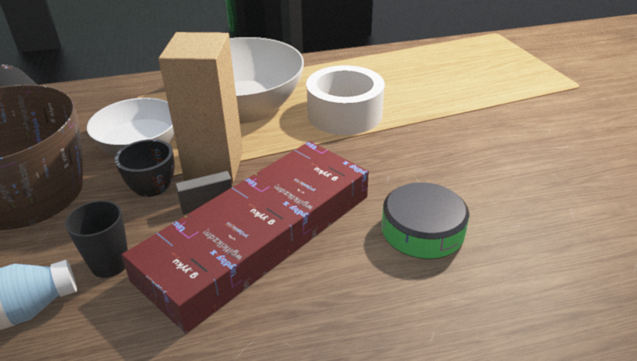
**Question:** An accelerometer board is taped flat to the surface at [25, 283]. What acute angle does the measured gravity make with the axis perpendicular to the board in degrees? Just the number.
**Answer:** 40

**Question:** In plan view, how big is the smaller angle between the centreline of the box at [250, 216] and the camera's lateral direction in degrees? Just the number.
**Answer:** 47

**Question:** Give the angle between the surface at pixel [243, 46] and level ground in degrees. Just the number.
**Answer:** 73

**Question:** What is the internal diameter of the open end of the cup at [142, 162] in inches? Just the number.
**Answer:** 2

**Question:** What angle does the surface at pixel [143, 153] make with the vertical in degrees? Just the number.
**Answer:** 8

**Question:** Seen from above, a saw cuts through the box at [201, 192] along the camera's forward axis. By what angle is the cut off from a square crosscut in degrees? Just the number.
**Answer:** 22

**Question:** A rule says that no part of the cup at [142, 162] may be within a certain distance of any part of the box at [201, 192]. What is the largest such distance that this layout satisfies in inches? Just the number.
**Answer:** 1

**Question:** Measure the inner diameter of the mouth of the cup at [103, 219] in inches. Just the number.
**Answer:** 2

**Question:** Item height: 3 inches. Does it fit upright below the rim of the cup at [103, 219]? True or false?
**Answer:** False

